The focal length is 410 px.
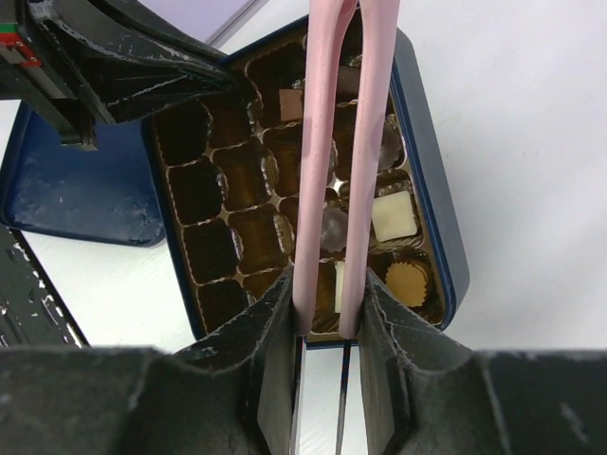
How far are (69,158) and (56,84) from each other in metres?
0.263

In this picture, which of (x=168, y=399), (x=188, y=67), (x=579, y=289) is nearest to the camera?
(x=168, y=399)

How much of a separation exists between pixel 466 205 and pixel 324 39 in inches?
12.06

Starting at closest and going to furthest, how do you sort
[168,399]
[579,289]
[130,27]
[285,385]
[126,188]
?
[168,399], [285,385], [130,27], [579,289], [126,188]

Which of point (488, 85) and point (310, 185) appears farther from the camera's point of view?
point (488, 85)

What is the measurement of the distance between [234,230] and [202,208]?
25 mm

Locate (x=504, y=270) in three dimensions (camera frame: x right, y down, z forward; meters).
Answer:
(0.174, 0.037, 0.343)

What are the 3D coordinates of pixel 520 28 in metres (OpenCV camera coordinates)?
(0.211, -0.193, 0.383)

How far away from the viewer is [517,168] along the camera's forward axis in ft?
1.174

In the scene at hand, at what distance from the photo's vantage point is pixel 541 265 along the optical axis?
339 millimetres

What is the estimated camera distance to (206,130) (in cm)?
27.2

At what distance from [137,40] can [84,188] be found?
0.833ft

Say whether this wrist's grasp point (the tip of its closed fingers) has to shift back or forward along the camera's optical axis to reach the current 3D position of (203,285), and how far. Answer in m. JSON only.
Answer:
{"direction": "forward", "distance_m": 0.118}

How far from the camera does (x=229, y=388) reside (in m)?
0.047

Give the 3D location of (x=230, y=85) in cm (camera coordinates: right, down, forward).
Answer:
(-4.5, -8.9, 26.0)

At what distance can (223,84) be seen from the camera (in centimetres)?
25.8

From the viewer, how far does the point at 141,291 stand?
39.4cm

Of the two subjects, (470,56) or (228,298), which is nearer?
(228,298)

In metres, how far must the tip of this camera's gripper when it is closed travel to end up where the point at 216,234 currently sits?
0.139

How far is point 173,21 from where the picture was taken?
0.445m

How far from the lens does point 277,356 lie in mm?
83

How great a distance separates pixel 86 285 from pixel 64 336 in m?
0.050

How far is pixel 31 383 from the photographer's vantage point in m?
0.034

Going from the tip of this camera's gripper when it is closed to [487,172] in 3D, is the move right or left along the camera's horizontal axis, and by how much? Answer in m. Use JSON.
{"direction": "right", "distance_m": 0.159}

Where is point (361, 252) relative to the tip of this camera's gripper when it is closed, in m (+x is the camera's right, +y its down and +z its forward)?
(0.006, -0.011, -0.043)

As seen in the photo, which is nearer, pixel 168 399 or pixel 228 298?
pixel 168 399
